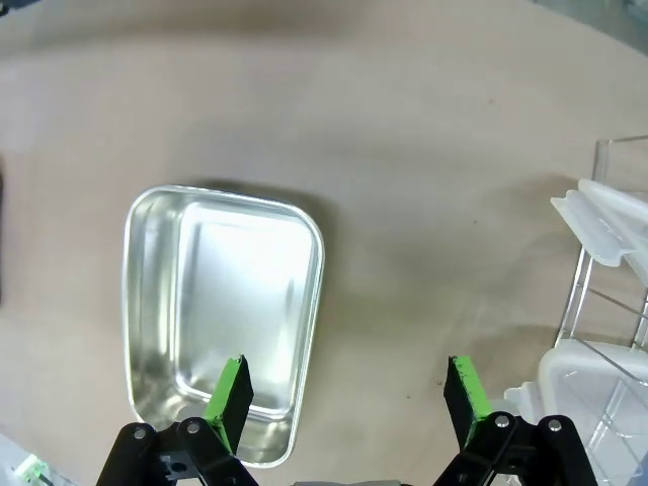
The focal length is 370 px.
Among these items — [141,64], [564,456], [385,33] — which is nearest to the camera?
[564,456]

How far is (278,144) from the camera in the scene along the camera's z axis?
0.24 metres

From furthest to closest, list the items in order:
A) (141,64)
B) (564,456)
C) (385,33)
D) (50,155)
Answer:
(50,155), (141,64), (385,33), (564,456)

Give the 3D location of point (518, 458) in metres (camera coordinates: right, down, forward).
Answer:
(0.054, 0.057, 0.081)

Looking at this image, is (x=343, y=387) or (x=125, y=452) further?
(x=343, y=387)

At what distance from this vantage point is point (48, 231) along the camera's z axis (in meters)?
0.28

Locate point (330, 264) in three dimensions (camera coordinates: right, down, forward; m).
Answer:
(0.005, 0.009, 0.253)

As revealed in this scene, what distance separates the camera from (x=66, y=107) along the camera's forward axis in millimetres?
259

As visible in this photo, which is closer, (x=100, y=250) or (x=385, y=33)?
(x=385, y=33)

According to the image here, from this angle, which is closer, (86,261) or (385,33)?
(385,33)

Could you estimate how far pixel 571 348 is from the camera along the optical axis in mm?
210

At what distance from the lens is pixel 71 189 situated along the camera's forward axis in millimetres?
270

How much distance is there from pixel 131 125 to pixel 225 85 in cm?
8.6

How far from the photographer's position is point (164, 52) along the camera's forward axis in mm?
242

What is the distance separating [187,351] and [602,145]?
36.7cm

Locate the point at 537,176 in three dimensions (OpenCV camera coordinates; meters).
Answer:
(0.150, -0.053, 0.226)

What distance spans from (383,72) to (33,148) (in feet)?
1.07

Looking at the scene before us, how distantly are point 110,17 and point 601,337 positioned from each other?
50.4cm

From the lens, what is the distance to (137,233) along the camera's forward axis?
21.5 centimetres

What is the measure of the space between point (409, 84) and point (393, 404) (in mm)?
234

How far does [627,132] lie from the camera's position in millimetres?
208

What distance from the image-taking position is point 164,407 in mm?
257

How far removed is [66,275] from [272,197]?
0.22 meters
